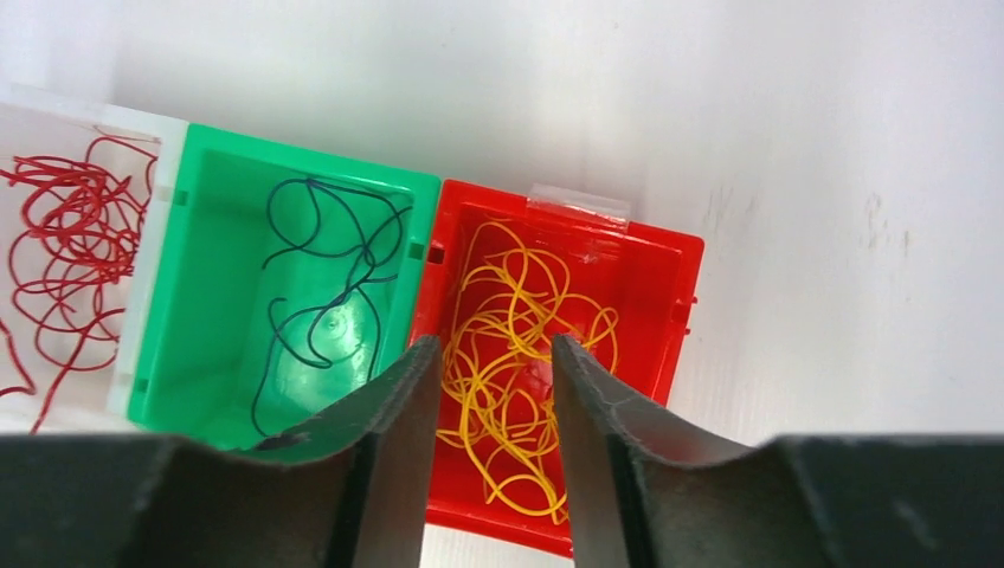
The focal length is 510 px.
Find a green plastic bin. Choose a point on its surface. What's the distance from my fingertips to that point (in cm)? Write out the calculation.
Where the fingertips would meet: pixel (494, 343), depth ≈ 15.0 cm
Green plastic bin: pixel (218, 369), depth ≈ 28.2 cm
Ahead = object depth − fingertip depth = 28.2 − 15.0 = 13.2 cm
Right of the fingertips ≈ -15.4 cm
Down from the fingertips ≈ 3.0 cm
Total distance = √(ahead² + right² + down²) = √(13.2² + (-15.4)² + 3.0²) = 20.5 cm
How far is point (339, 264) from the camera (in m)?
0.305
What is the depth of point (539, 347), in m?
0.290
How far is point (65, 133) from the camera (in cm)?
26.8
